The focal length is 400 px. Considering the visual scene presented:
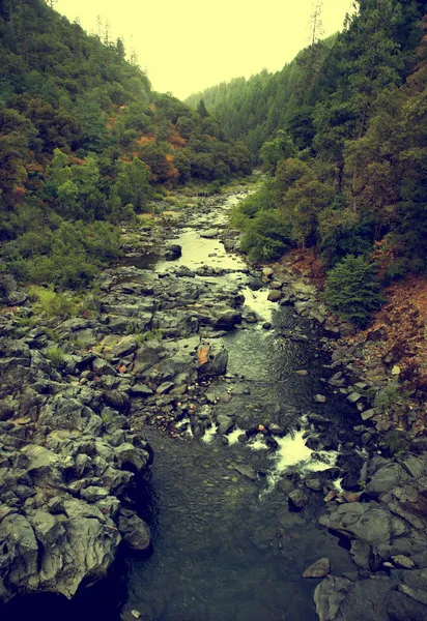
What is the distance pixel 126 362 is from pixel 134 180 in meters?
57.5

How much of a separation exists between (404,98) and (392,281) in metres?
16.5

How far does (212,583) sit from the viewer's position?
53.6 ft

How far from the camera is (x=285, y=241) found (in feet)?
184

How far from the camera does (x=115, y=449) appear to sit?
21.5 metres

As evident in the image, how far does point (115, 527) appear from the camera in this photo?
17.4 metres

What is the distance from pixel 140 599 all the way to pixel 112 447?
7502mm

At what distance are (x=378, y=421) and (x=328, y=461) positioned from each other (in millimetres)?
5152

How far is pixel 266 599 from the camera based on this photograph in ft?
51.8

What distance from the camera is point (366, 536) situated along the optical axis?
1794 cm

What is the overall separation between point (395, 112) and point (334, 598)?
37.6 meters

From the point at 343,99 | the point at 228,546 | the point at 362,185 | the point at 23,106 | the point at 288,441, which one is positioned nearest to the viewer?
the point at 228,546

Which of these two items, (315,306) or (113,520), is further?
(315,306)

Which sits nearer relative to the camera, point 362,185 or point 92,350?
point 92,350

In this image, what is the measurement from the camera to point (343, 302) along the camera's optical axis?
119 feet

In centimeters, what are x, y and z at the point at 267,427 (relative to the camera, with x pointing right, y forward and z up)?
(338, 2495, -730)

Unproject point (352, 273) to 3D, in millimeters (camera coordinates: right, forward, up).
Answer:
(12758, 36812, 3367)

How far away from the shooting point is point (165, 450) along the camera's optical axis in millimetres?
23375

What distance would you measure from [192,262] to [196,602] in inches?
1746

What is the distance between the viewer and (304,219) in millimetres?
45625

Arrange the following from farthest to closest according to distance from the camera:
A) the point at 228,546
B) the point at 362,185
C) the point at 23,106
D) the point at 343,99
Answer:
1. the point at 23,106
2. the point at 343,99
3. the point at 362,185
4. the point at 228,546

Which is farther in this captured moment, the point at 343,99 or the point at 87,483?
the point at 343,99

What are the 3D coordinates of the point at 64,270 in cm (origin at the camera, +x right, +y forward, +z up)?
(-1589, 4297, 426)
